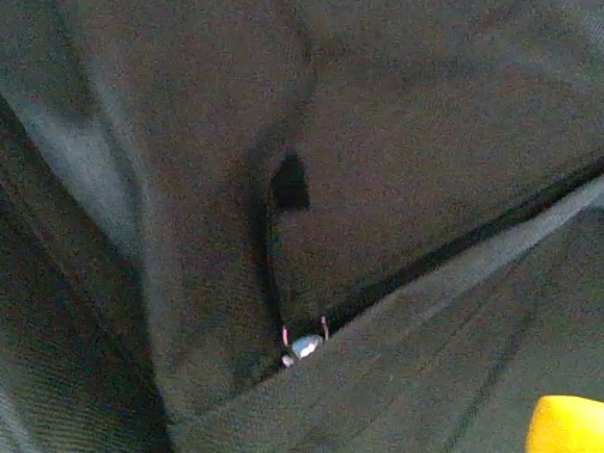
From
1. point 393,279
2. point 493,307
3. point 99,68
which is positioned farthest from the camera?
point 493,307

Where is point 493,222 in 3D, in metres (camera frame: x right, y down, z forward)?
(0.059, -0.001, 0.179)

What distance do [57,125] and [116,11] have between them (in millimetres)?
29

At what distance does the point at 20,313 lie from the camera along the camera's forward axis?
0.12m

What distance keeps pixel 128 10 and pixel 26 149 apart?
0.139 ft

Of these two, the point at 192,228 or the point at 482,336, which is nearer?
the point at 192,228

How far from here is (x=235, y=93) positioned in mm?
141

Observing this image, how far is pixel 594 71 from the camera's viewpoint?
0.20 metres

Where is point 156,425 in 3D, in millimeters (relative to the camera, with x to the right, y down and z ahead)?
(-35, 48, 132)

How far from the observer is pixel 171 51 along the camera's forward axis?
0.12 m

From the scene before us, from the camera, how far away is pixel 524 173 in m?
0.18

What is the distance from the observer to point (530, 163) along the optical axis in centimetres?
18.6

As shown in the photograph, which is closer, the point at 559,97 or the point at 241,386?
the point at 241,386

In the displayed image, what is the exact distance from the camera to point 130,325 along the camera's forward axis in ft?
0.44

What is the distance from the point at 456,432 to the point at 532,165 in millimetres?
99

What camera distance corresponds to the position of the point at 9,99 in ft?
0.41

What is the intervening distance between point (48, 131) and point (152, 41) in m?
0.03

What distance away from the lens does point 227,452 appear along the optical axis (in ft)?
0.40

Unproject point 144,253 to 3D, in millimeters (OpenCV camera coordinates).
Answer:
(-36, 6, 123)

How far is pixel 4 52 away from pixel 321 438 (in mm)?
141

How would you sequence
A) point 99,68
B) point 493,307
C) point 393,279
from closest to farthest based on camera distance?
1. point 99,68
2. point 393,279
3. point 493,307
